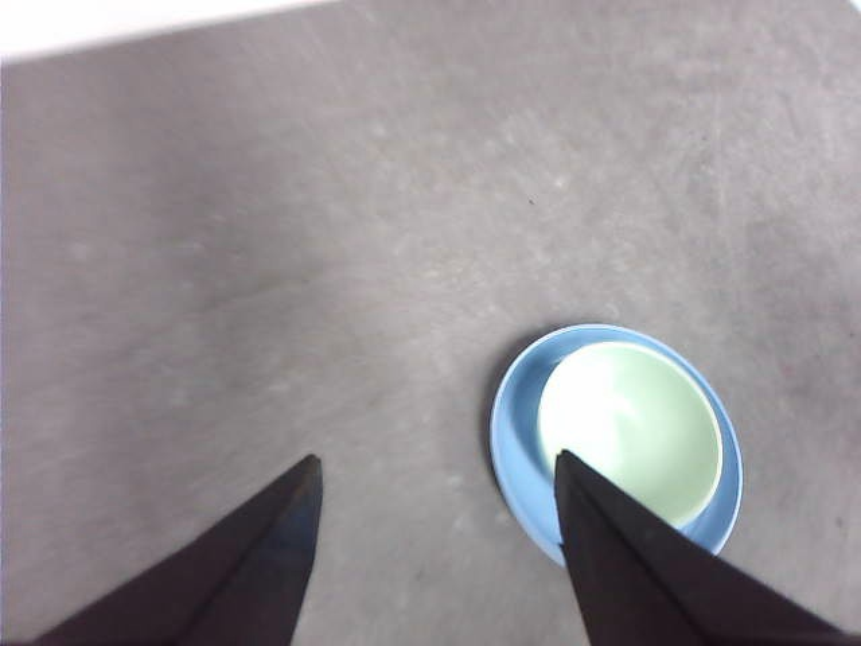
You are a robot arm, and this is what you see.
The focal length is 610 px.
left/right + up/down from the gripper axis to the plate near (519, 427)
6.0 centimetres to the right, 16.9 centimetres down
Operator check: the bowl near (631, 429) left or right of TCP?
right
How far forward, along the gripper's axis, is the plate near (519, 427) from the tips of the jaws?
30.9 centimetres
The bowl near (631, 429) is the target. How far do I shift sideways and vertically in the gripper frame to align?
15.2 centimetres to the right, 18.1 centimetres down
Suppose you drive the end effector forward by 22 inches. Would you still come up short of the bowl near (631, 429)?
no
